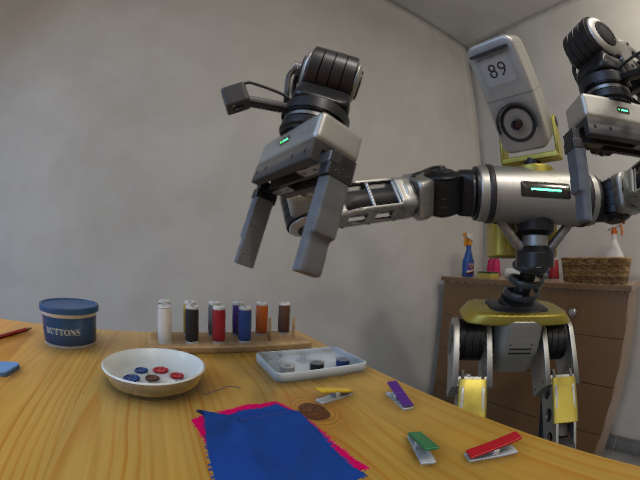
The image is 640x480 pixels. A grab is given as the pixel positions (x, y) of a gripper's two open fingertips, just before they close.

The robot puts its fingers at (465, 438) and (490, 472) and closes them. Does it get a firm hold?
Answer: Yes

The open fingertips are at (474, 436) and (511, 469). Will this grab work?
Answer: Yes

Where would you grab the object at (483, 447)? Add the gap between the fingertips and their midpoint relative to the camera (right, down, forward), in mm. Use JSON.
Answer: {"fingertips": [[484, 441], [501, 462]], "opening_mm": 33, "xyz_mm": [134, 164, 182]}

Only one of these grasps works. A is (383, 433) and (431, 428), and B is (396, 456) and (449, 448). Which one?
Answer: B

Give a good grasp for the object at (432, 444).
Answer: [[400, 448], [440, 444]]

